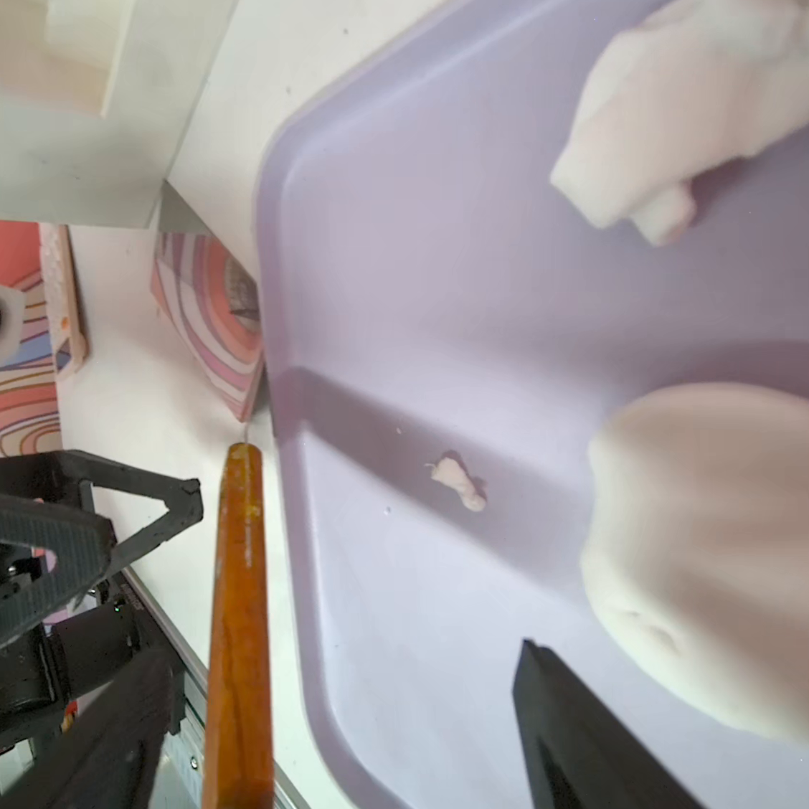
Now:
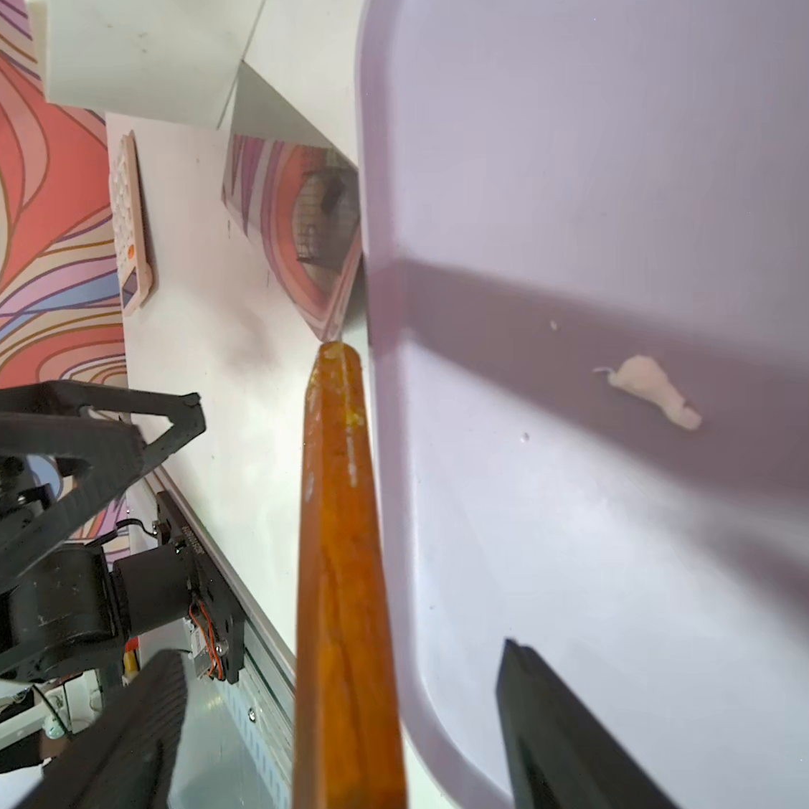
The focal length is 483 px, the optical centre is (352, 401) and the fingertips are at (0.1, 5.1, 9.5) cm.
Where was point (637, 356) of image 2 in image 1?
[447, 458]
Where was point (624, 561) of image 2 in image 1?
[448, 602]
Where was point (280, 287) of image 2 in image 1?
[202, 370]
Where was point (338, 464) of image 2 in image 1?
[238, 551]
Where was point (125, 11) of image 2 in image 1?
[59, 151]
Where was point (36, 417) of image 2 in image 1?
[11, 499]
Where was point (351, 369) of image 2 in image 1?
[253, 467]
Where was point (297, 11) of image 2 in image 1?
[208, 158]
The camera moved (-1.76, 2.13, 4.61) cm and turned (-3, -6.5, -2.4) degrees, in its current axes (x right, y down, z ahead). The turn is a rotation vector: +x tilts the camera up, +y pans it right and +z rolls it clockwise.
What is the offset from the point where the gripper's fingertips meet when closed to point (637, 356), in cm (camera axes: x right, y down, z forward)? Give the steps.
In image 1: (447, 458)
Lens distortion: small
Without the rotation = (447, 458) rotated by (3, 6.5, 2.4) degrees = (503, 439)
Parallax in x = 503 - 637 = -134 px
Pixels from centre = 503 - 352 = 151 px
Depth = (focal length · move right - pixels from centre · move ahead) / parallax = (483 · (-1.76) - 151 · 4.61) / (-134) = (-850.08 - 696.11) / (-134) = -1546.19 / (-134) = 11.5 cm
Right of the camera = (x - centre x) · depth / focal length = (637 - 352) · 11.5 / 483 = 6.8 cm
Down from the camera = (y - centre y) · depth / focal length = (356 - 401) · 11.5 / 483 = -1.1 cm
Offset = (right, down, depth) - fingertips = (6.8, -1.1, 11.5) - (0.1, 5.1, 9.5) = (6.7, -6.2, 2.0) cm
Between the fingers? no
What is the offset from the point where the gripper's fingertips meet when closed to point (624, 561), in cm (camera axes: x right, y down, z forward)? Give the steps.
In image 1: (448, 602)
Lens distortion: small
Without the rotation = (448, 602) rotated by (3, 6.5, 2.4) degrees = (496, 583)
Parallax in x = 496 - 624 = -128 px
Pixels from centre = 496 - 352 = 144 px
Depth = (focal length · move right - pixels from centre · move ahead) / parallax = (483 · (-1.76) - 144 · 4.61) / (-128) = (-850.08 - 663.84) / (-128) = -1513.92 / (-128) = 11.8 cm
Right of the camera ≈ 6.7 cm
Down from the camera ≈ 3.6 cm
Offset = (right, down, depth) - fingertips = (6.7, 3.6, 11.8) - (0.1, 5.1, 9.5) = (6.6, -1.5, 2.3) cm
Between the fingers? no
